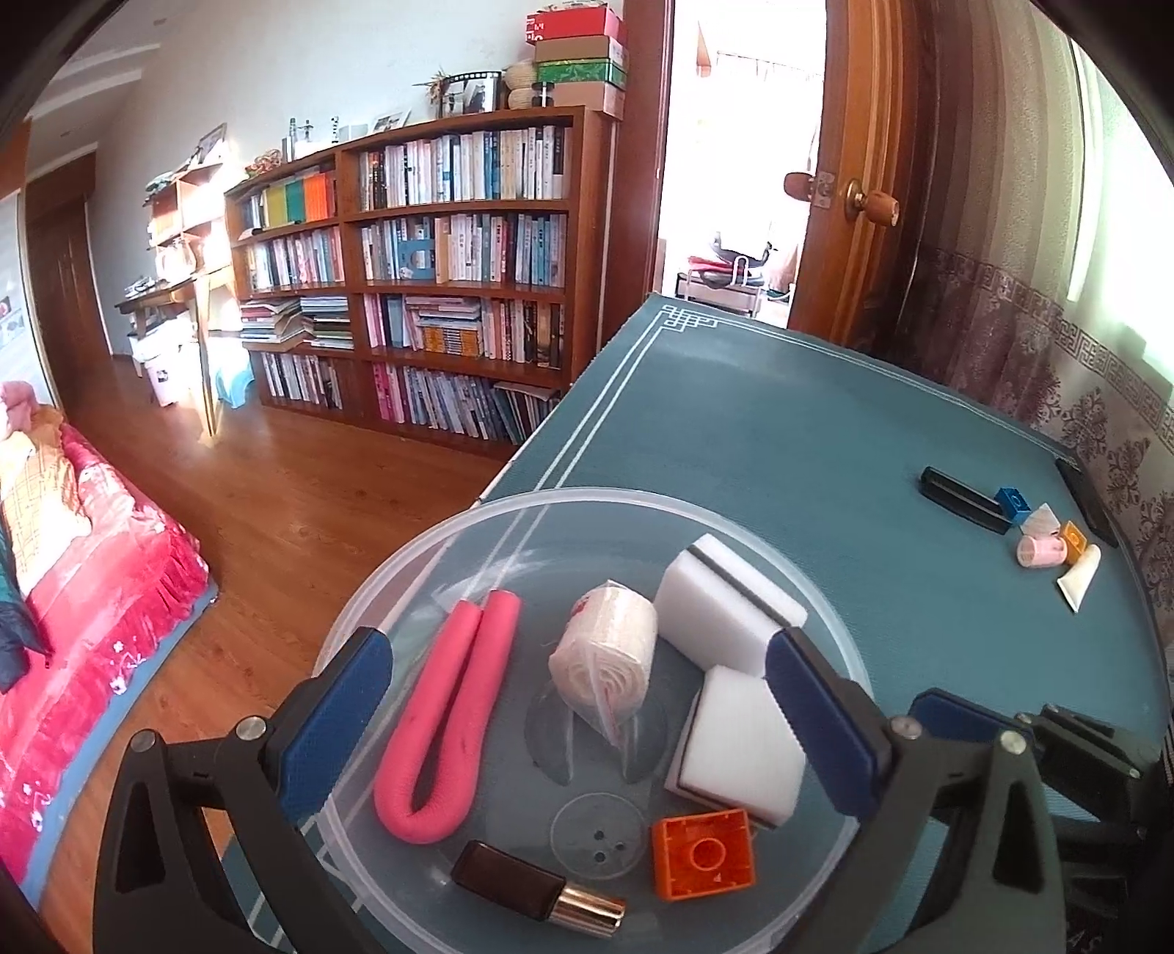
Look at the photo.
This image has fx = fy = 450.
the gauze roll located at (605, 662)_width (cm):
3.5
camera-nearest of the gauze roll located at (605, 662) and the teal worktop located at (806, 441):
gauze roll
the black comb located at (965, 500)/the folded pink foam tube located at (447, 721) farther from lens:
black comb
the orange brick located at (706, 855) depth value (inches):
4.6
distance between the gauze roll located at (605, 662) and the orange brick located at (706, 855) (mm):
83
